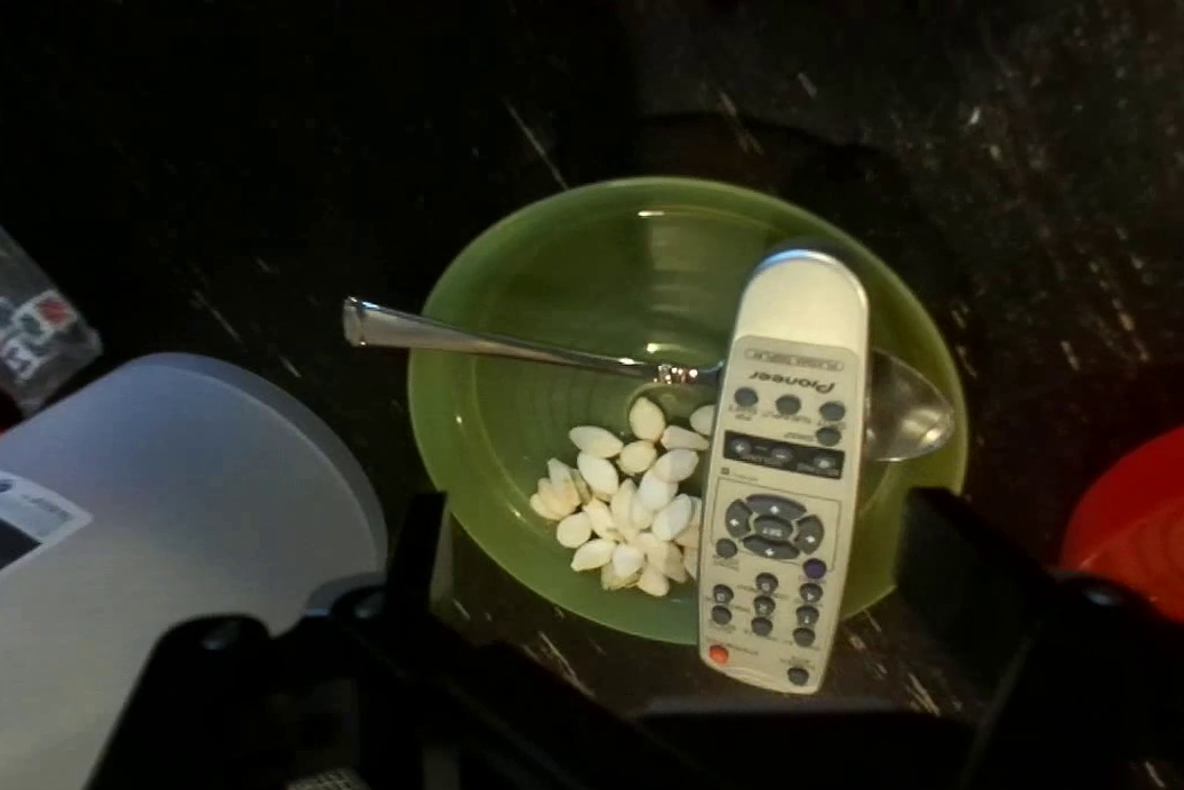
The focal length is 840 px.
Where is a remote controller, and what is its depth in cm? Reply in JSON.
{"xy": [782, 480], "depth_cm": 22.3}
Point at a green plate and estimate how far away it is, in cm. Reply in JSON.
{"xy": [527, 245], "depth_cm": 27.5}
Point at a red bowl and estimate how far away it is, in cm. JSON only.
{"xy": [1178, 516], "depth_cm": 24.2}
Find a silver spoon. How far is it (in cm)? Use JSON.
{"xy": [516, 348], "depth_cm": 27.8}
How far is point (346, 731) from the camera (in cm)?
11.6
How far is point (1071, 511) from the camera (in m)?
0.27
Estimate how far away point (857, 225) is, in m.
0.24
